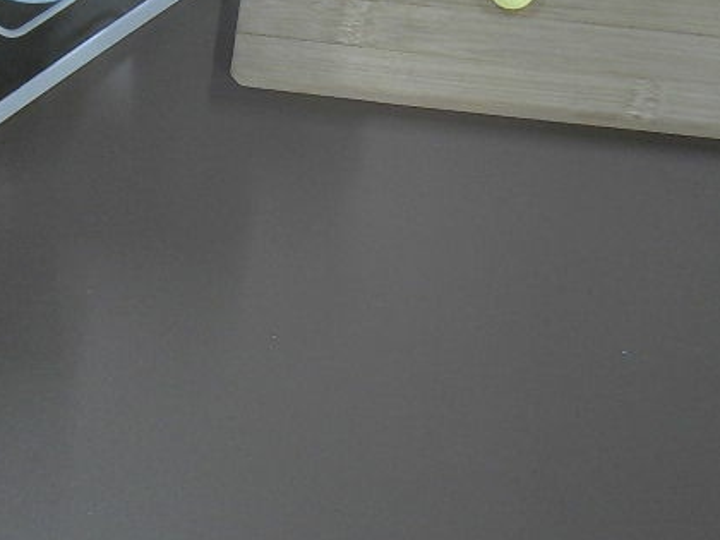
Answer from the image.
In camera coordinates, point 252,434 has a depth of 373 mm.
The Euclidean distance from point 162,285 to point 360,256 measures 95 mm.
Point 477,52 is at a depth of 360 mm.
Point 648,251 has a depth from the camera of 360 mm.
By my estimate, point 436,90 is 362 mm from the camera.
The Euclidean distance from point 252,434 to point 477,52 measures 204 mm.
The z-distance from the camera to point 360,256 is 373 mm.
